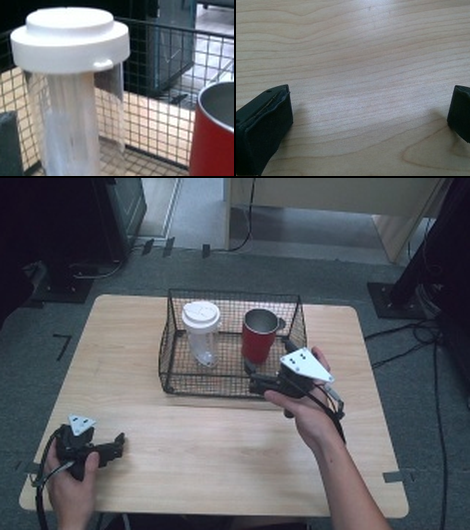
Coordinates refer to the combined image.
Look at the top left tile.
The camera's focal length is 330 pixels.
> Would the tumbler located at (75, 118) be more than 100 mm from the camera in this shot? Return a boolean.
true
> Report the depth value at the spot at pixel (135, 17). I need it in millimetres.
about 1400 mm
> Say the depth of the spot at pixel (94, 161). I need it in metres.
about 0.255 m
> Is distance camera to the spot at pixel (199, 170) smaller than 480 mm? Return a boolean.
true
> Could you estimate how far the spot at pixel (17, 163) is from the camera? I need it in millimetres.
about 90 mm
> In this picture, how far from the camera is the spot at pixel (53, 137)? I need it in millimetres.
about 246 mm
